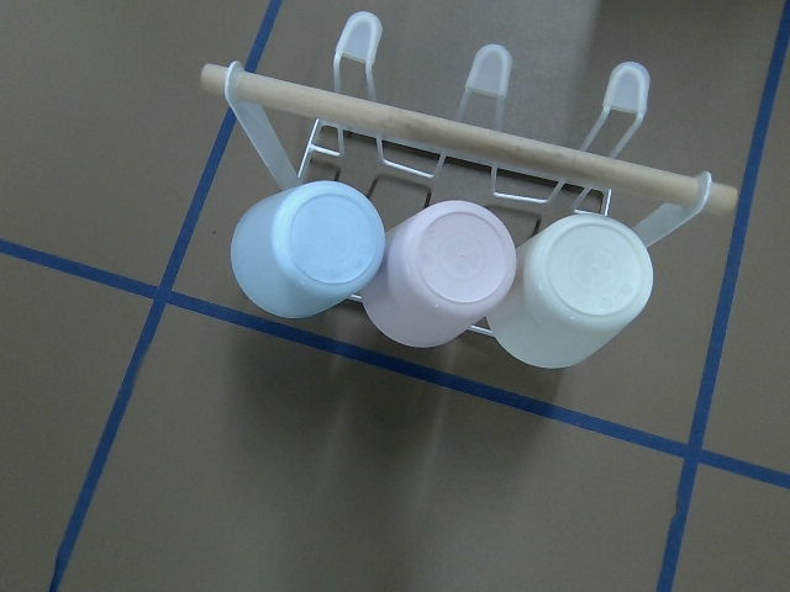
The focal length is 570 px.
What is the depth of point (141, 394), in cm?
41.4
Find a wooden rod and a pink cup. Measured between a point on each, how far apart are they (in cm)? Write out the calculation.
Wooden rod: at (580, 167), depth ≈ 25.6 cm
Pink cup: at (448, 268), depth ≈ 26.5 cm
Difference in the image plane ≈ 7.4 cm
Depth difference = 26.5 − 25.6 = 0.9 cm
Distance = √(difference in the image plane² + depth difference²) = √(7.4² + 0.9²) = 7.5 cm
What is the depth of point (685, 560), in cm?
38.7
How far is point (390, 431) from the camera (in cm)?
40.6
